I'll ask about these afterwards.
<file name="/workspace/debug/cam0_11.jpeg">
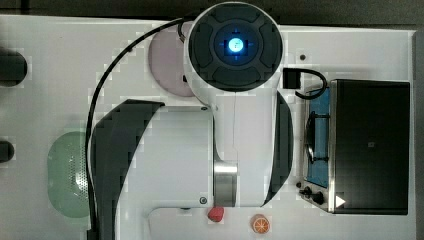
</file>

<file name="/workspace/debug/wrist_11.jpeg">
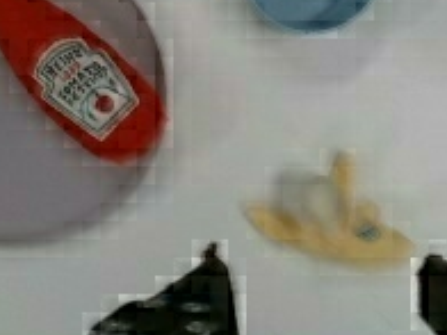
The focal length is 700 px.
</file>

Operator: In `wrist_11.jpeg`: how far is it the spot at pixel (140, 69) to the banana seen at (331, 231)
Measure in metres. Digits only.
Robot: 0.211
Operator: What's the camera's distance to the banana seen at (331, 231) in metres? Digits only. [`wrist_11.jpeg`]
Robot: 0.599
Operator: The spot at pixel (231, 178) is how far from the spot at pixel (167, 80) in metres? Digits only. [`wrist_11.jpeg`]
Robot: 0.099
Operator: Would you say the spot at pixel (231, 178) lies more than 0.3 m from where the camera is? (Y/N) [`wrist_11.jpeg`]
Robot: Y.
